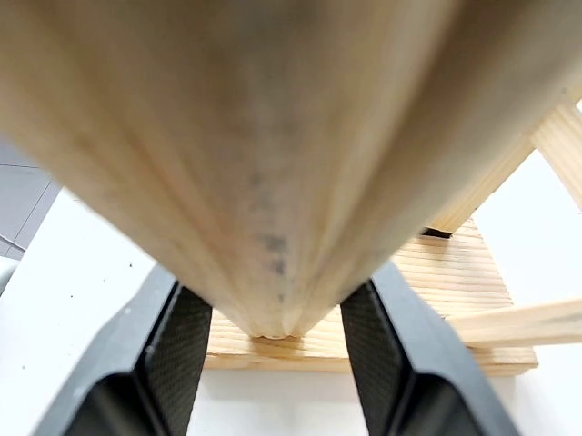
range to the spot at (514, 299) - 20.3 cm
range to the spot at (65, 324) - 17.2 cm
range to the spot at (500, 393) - 16.5 cm
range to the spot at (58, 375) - 15.6 cm
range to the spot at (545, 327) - 10.4 cm
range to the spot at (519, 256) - 22.2 cm
